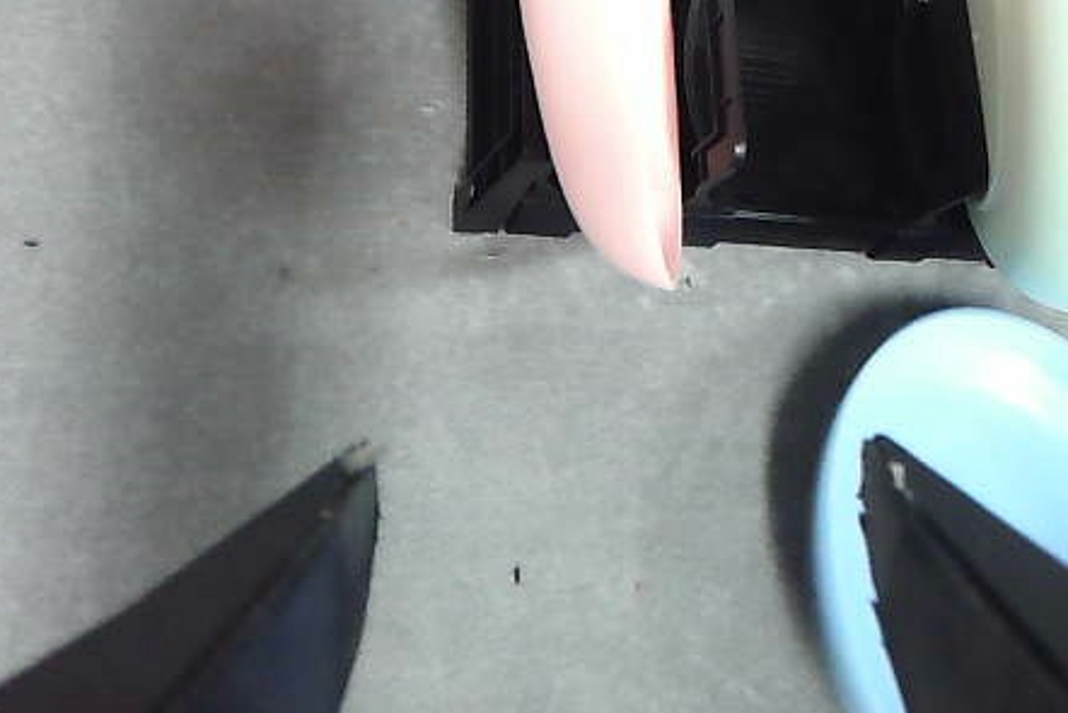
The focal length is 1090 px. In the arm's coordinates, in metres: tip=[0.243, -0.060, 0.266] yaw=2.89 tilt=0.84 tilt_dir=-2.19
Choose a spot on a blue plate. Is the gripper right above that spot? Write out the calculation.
Blue plate: pixel (1040, 477)
Going straight down, the gripper lands at: (332, 612)
Gap right in the image ≈ 0.266 m
Gap up in the image ≈ 0.054 m
Image right, in the arm's axes = (cos(yaw), sin(yaw)) = (cos(2.89), sin(2.89)) = (-0.969, 0.249)
Image up, in the arm's axes = (-sin(yaw), cos(yaw)) = (-0.249, -0.969)
Move = gap right × image right + gap up × image up = 0.266 × (-0.969, 0.249) + 0.054 × (-0.249, -0.969) = (-0.271, 0.014) m
New position = tip + move = (0.243, -0.060) + (-0.271, 0.014) = (-0.028, -0.046) m
Distance to move = √((-0.271)² + 0.014²) = 0.271 m
Lined up (within 0.02 m)? 0.271 ≥ 0.02, so no
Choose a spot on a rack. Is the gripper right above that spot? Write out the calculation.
Rack: pixel (798, 126)
Going straight down, the gripper lands at: (332, 612)
Gap right in the image ≈ 0.162 m
Gap up in the image ≈ 0.184 m
Image right, in the arm's axes = (cos(yaw), sin(yaw)) = (cos(2.89), sin(2.89)) = (-0.969, 0.249)
Image up, in the arm's axes = (-sin(yaw), cos(yaw)) = (-0.249, -0.969)
Move = gap right × image right + gap up × image up = 0.162 × (-0.969, 0.249) + 0.184 × (-0.249, -0.969) = (-0.203, -0.138) m
New position = tip + move = (0.243, -0.060) + (-0.203, -0.138) = (0.040, -0.198) m
Distance to move = √((-0.203)² + (-0.138)²) = 0.245 m
Lined up (within 0.02 m)? 0.245 ≥ 0.02, so no
